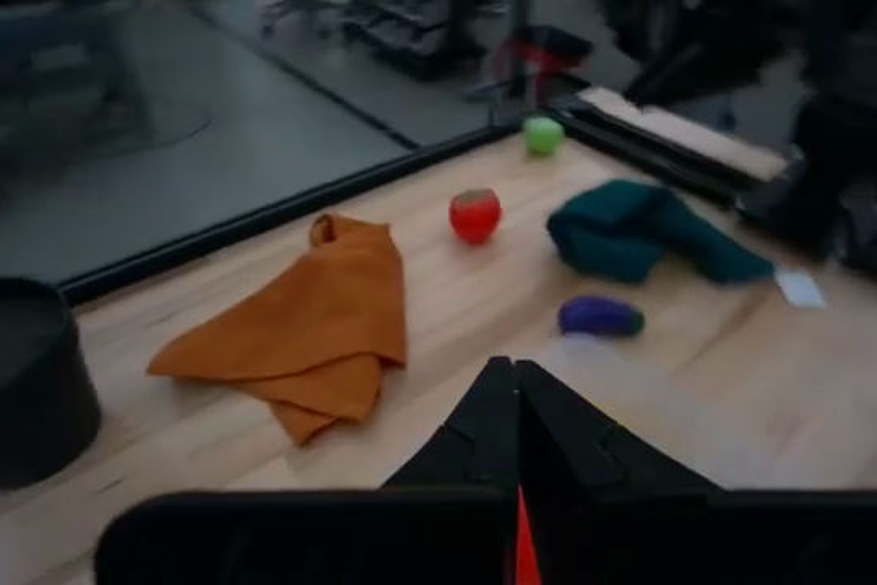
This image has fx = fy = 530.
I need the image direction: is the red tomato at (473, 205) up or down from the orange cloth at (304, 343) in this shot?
up
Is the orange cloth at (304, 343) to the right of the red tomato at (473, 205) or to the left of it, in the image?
left
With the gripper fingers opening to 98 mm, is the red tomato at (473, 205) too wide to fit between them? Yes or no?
no
